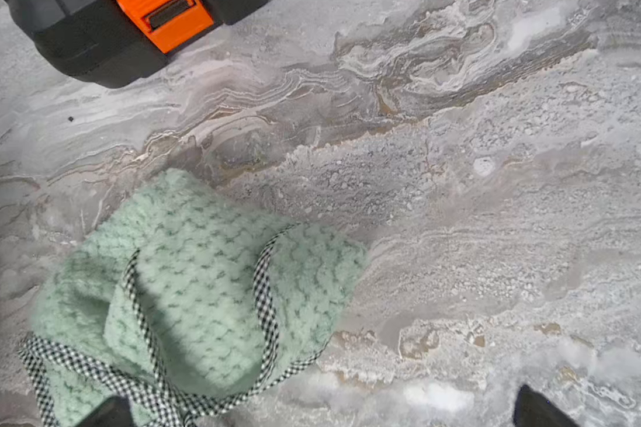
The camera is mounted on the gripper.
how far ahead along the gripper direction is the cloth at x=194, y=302 Around 3.3 in forward.
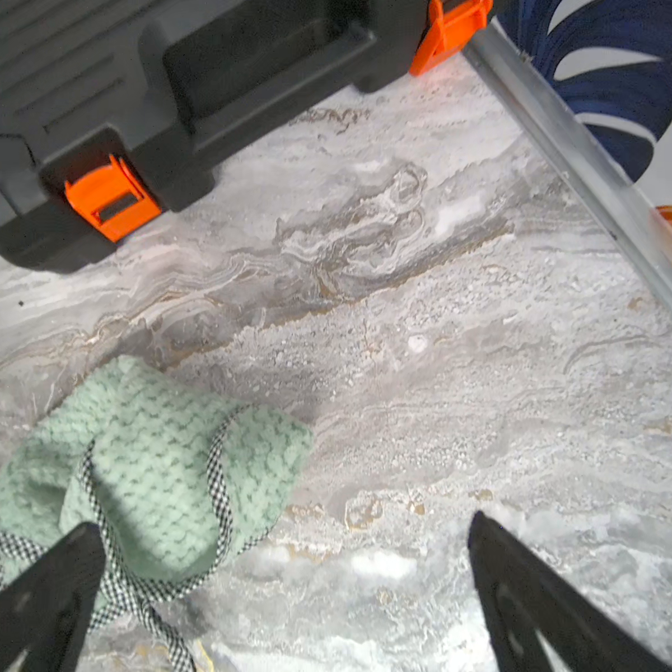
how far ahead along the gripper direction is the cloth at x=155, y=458 Around 3.0 in forward.
